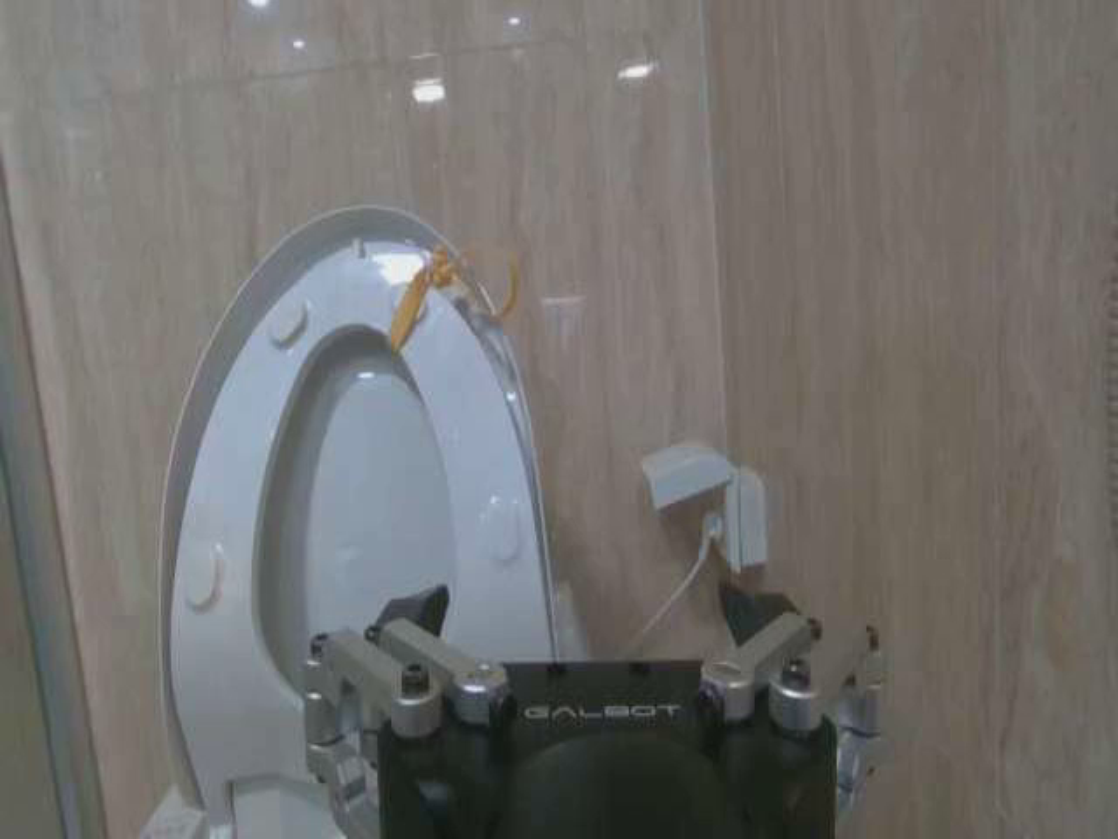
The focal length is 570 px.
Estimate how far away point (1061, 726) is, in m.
0.324
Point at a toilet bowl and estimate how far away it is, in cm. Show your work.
Position in the image: (346, 476)
Endpoints: (164, 537), (539, 504)
Apparent span = √((539 − 164)² + (537 − 504)²) = 376 px
Physical span ≈ 36.4 cm
Depth = focal length × physical span / apparent span = 570 × 36.4 / 376 = 55.2 cm
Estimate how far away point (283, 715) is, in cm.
54.1
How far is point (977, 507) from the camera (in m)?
0.378
